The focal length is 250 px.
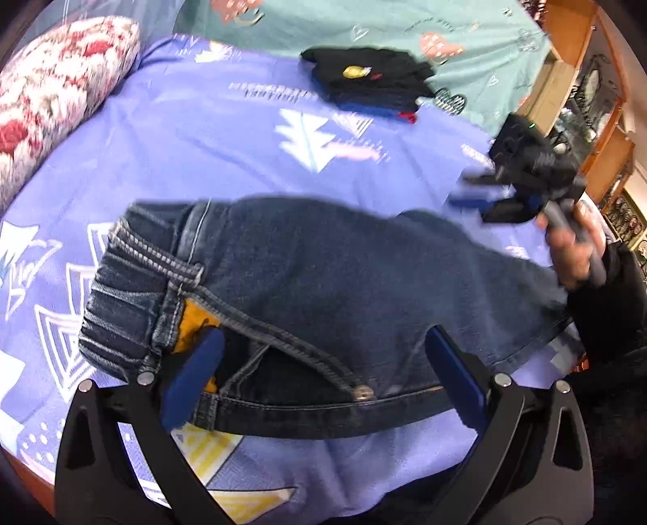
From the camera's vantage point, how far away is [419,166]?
1.326 feet

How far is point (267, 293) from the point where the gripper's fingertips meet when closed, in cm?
3.3

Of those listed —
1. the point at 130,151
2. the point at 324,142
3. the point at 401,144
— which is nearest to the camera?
the point at 130,151

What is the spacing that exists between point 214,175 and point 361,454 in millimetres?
280

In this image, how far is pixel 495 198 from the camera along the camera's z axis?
0.224 meters

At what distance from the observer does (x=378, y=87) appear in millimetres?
395

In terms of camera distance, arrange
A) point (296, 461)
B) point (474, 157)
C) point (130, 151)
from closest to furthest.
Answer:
1. point (296, 461)
2. point (130, 151)
3. point (474, 157)

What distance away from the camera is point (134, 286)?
3.70 inches

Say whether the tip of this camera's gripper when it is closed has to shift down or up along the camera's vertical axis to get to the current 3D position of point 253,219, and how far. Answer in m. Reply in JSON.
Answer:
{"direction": "up", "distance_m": 0.057}

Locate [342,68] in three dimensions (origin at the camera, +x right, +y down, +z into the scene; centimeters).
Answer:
(3.8, -36.4, 38.0)

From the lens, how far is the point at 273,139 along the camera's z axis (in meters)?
0.319

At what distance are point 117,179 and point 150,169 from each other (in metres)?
0.044

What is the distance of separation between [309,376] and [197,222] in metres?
0.100

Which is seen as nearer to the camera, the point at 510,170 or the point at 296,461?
the point at 296,461

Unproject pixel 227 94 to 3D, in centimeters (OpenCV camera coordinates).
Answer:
(-16.5, -28.3, 34.3)

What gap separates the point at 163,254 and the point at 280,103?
0.376 m

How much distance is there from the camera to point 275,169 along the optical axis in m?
0.279

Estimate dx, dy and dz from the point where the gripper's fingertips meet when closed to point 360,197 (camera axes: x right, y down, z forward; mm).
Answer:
(46, -107, 164)

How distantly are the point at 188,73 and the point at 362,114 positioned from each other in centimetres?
37.9

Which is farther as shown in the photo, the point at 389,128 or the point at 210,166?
the point at 389,128

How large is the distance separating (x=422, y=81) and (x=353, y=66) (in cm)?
16.1

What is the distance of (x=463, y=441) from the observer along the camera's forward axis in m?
0.119

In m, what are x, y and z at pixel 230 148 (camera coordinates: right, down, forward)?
(-0.117, -0.138, 0.279)

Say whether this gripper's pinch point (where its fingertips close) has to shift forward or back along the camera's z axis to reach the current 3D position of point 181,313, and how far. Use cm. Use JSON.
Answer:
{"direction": "back", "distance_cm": 2.7}

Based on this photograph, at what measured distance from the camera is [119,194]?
0.192 m

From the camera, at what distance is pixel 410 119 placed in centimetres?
50.4

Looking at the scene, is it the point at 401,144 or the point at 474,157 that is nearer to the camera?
the point at 401,144
